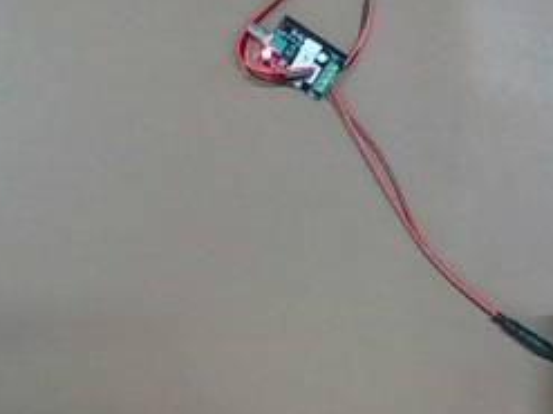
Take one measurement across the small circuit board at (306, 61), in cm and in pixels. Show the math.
Real size ≈ 4.7 cm
Opposite edges: (271, 39), (332, 77)
Size in the image = √((332 - 271)² + (77 - 39)²) = 72 px
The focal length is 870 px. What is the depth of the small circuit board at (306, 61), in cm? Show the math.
Distance from the camera = focal length × real size / size in the image = 870 × 4.7 / 72 = 56.8 cm
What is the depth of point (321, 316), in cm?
59.9
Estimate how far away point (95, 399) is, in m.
0.606
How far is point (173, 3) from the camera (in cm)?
57.1
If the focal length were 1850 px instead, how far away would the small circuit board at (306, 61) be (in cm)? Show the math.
Distance from the camera = focal length × real size / size in the image = 1850 × 4.7 / 72 = 120.8 cm
